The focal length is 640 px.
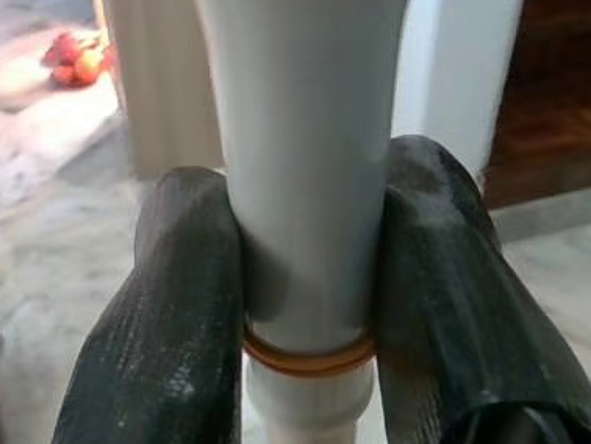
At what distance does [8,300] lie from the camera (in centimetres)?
113.1

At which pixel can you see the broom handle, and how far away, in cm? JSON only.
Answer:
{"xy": [300, 105], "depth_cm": 6.7}

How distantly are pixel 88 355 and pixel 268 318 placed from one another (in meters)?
0.03

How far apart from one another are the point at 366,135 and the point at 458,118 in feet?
3.31

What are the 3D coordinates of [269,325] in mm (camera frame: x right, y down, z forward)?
(-4, 14, 90)

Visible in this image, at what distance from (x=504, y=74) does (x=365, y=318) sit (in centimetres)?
100.0

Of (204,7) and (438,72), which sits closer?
(204,7)

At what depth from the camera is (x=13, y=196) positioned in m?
1.38

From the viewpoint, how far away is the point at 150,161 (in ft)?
4.60

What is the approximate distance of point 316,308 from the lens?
0.285 feet

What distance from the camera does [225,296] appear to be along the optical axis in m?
0.07

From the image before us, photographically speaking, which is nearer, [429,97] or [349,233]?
[349,233]

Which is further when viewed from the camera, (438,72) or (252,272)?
(438,72)

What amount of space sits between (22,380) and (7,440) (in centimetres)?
9.5

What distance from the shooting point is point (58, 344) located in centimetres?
105.4

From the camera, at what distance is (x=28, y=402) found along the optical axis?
970 mm

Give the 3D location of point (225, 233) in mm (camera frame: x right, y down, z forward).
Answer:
(-8, 1, 77)

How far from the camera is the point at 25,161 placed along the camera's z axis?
1.50 meters
